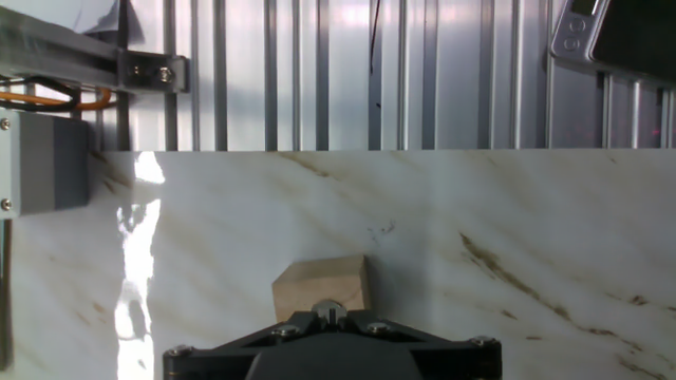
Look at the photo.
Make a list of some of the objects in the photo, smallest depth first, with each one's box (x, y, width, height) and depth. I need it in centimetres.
- black digital scale: [551, 0, 125, 83]; 32.3 cm
- gray metal box: [0, 110, 89, 108]; 33.4 cm
- metal bracket: [117, 51, 72, 42]; 35.2 cm

